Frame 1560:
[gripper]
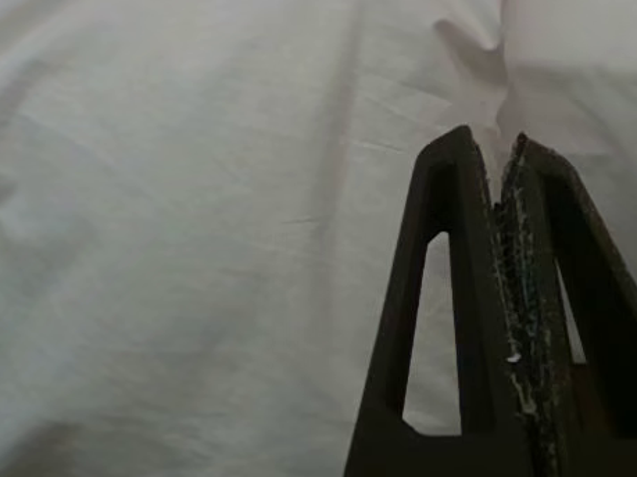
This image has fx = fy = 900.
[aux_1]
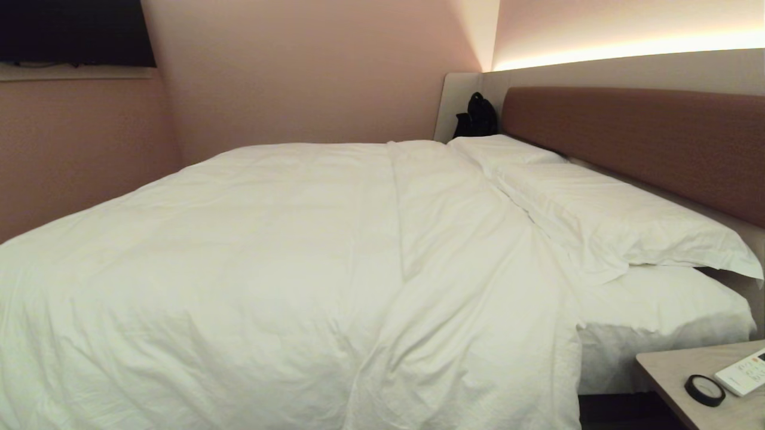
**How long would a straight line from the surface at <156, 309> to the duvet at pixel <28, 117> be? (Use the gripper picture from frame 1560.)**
11.2 cm.

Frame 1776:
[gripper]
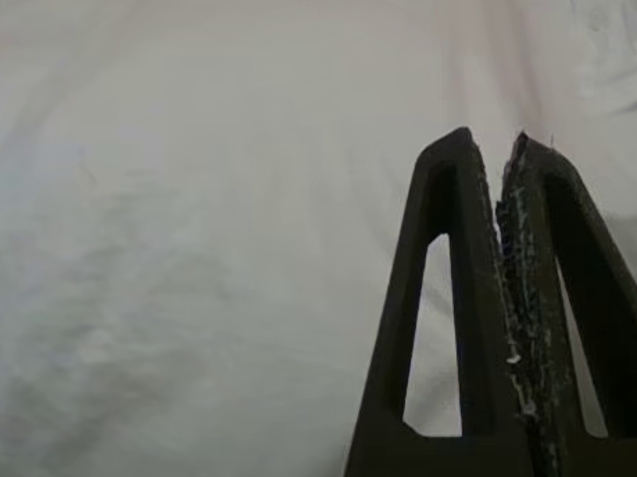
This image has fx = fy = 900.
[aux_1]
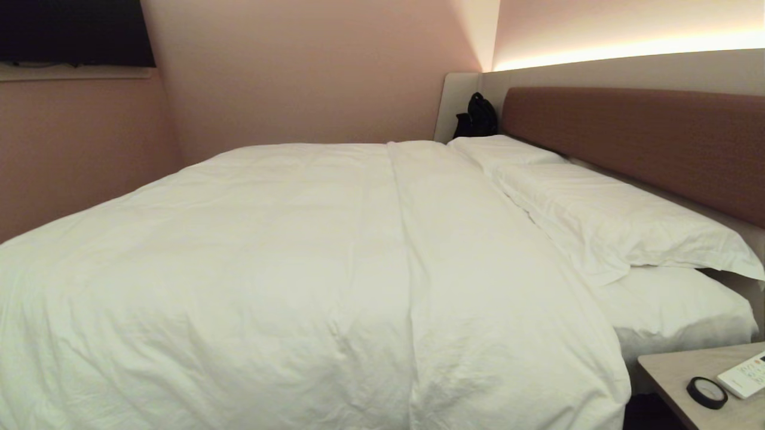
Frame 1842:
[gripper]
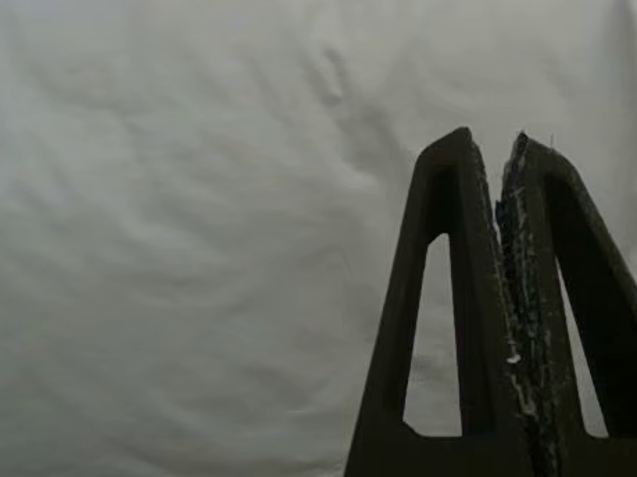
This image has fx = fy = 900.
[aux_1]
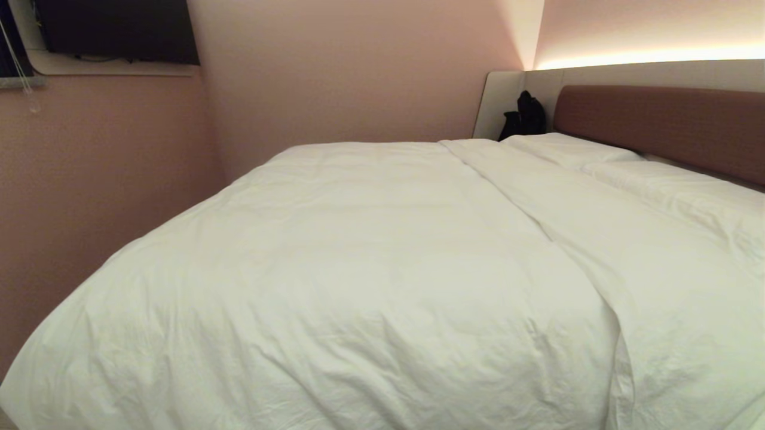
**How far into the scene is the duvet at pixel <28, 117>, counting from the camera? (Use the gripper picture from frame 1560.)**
45.4 cm.

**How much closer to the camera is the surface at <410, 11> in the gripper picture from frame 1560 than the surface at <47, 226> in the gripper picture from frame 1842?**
9.0 cm.

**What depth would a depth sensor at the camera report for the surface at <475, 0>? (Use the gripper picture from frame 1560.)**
43.2 cm.

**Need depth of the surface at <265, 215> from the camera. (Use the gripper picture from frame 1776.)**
57.2 cm.

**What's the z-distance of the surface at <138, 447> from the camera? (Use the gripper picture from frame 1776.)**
59.8 cm.

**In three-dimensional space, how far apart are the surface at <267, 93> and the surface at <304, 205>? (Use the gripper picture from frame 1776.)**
9.6 cm.

